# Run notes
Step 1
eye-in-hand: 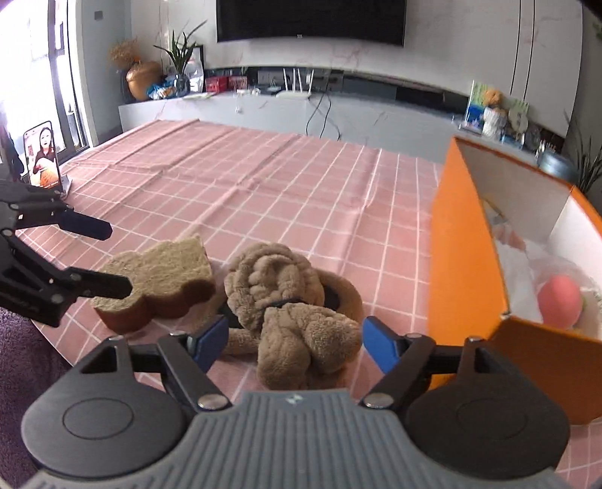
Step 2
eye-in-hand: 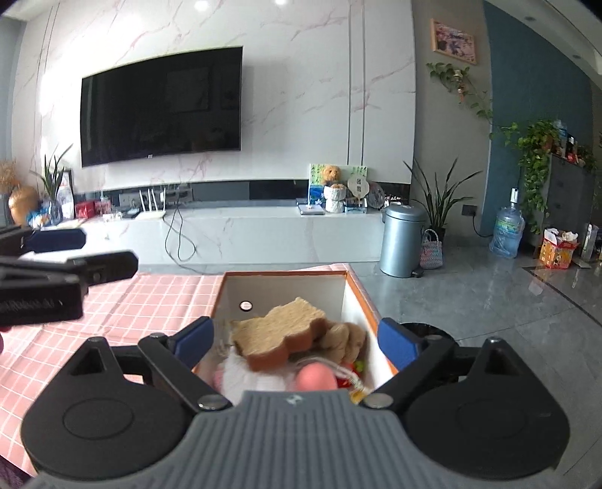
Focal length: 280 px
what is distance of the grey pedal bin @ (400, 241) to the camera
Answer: 1564 millimeters
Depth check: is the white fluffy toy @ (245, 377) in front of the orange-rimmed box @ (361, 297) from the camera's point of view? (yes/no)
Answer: yes
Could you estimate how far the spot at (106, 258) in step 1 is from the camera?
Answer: 291 millimeters
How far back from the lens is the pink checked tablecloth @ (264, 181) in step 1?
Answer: 428 millimeters
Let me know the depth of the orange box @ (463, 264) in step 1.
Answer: 177 millimeters
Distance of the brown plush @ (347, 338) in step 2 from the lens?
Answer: 360 millimeters
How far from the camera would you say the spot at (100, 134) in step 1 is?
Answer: 1984 millimeters
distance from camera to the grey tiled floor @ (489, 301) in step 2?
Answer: 1329 millimeters
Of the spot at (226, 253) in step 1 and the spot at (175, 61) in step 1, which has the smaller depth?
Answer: the spot at (226, 253) in step 1
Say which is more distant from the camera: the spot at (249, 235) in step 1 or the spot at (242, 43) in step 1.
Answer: the spot at (242, 43) in step 1
